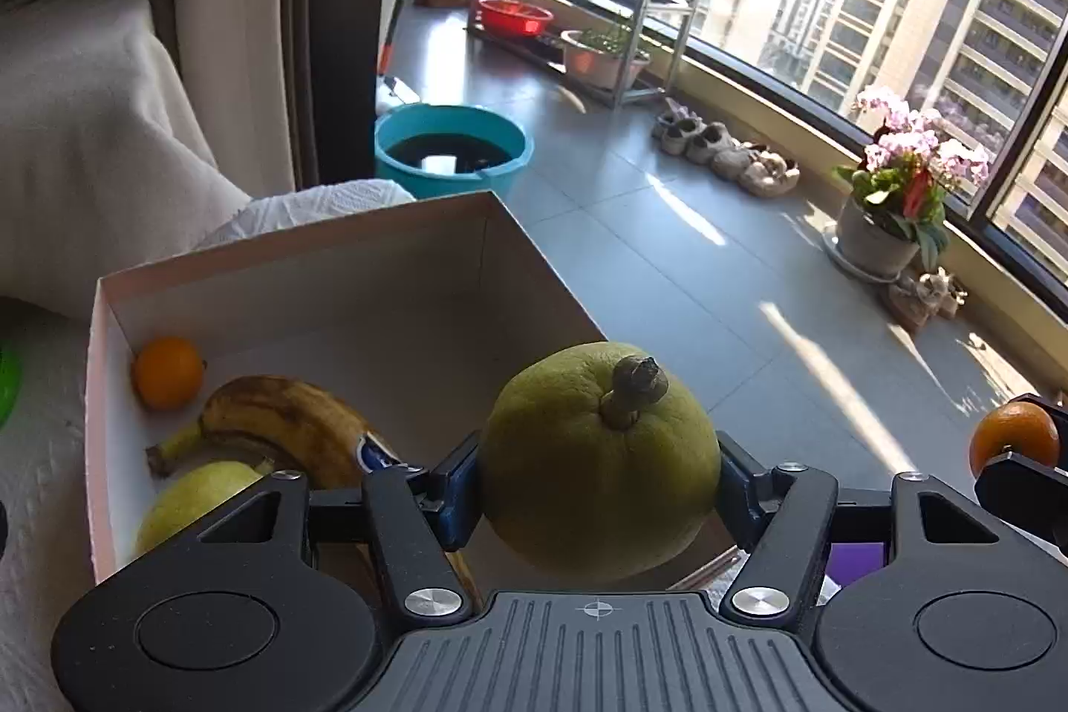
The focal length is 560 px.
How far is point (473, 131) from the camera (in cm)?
131.0
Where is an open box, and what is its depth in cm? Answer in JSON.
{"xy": [313, 270], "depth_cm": 22.6}
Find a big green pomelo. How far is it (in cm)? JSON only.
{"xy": [598, 471], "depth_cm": 9.8}
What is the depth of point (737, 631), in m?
0.06
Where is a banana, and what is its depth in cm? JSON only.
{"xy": [287, 422], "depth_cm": 18.2}
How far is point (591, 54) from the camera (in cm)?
178.8
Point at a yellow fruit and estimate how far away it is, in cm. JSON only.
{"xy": [195, 497], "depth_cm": 13.1}
